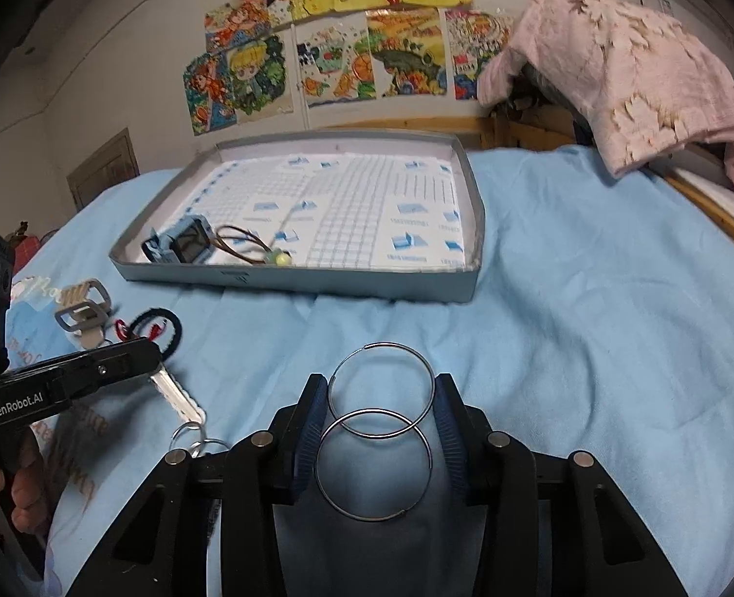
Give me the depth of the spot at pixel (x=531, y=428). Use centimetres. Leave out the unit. 8.8
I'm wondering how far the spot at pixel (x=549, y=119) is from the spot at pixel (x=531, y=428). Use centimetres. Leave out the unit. 78.3
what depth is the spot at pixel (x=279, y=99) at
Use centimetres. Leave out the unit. 94.1
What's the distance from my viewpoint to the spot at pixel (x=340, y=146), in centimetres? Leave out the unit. 35.6
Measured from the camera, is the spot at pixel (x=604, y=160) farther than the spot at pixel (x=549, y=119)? no
